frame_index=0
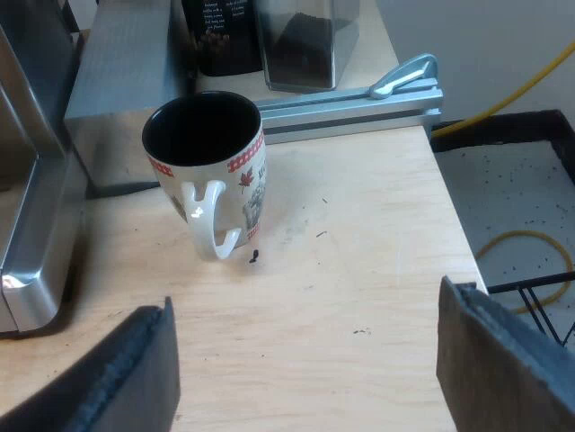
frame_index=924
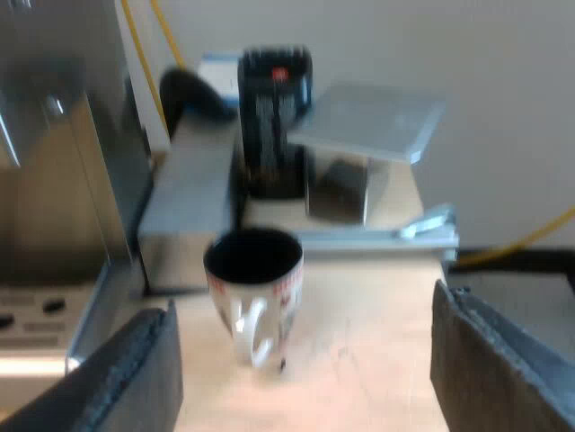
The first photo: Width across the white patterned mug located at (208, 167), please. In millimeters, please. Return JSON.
{"result_mm": 76}
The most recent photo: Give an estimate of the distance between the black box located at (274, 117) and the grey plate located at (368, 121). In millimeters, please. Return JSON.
{"result_mm": 103}
